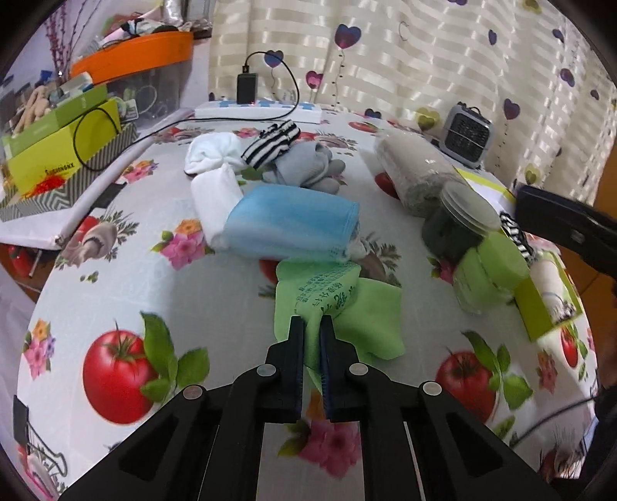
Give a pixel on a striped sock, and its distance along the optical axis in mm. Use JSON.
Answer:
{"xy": [270, 145], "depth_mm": 198}

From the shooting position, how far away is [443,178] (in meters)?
0.198

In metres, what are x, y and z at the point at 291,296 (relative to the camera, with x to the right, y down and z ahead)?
(-0.010, 0.020, 0.137)

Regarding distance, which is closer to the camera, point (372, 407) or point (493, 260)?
point (372, 407)

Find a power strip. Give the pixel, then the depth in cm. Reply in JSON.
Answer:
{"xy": [258, 110], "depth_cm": 38.0}

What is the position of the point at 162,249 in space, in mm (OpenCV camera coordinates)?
(-121, -10, 171)

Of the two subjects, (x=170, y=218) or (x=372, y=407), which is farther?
(x=170, y=218)

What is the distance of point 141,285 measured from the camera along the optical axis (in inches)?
5.78

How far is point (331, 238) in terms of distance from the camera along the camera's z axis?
14.4cm

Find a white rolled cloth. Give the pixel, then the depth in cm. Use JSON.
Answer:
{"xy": [212, 208], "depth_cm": 18.9}

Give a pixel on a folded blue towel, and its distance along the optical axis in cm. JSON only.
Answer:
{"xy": [289, 224], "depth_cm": 14.1}

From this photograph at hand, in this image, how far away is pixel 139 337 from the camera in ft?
0.404

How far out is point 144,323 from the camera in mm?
130

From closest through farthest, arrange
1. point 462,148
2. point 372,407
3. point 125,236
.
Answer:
point 372,407
point 125,236
point 462,148

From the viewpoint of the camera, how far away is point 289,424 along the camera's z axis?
0.108m

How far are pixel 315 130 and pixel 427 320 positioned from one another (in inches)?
14.21

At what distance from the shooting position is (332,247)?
14.6 cm

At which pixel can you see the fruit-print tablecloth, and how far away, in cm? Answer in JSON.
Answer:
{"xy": [174, 293], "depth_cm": 14.9}

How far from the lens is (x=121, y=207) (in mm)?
196

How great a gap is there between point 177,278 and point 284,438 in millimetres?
130

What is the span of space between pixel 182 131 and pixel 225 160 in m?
0.224

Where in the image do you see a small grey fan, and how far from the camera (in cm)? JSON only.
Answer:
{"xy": [467, 135], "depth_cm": 39.2}

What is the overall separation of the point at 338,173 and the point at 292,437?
0.225 m
